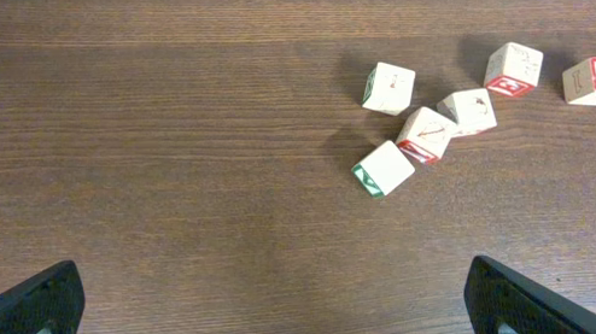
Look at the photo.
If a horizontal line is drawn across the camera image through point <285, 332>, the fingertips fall above it.
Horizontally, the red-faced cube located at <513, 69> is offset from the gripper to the right.
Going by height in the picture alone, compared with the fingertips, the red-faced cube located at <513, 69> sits higher.
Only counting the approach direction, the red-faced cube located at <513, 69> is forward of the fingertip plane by 23.6cm.
